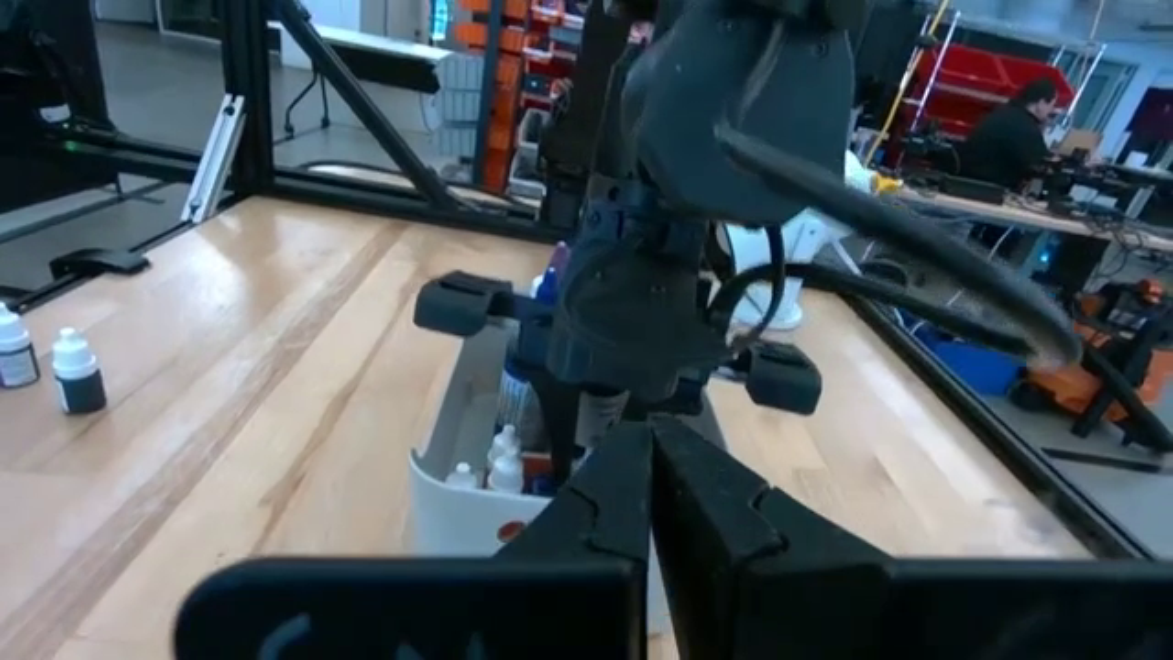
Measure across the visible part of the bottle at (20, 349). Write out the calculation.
Actual size ≈ 3.9 cm
Endpoints: (20, 319), (20, 385)
Apparent size = 385 − 319 = 66 px
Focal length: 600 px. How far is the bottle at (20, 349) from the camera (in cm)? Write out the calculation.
Distance from the camera = focal length × actual size / apparent size = 600 × 3.9 / 66 = 35.5 cm
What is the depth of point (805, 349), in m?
0.590
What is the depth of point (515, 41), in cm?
233.8
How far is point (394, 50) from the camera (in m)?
2.981
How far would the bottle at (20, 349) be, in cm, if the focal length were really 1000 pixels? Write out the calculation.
Distance from the camera = focal length × actual size / apparent size = 1000 × 3.9 / 66 = 59.1 cm
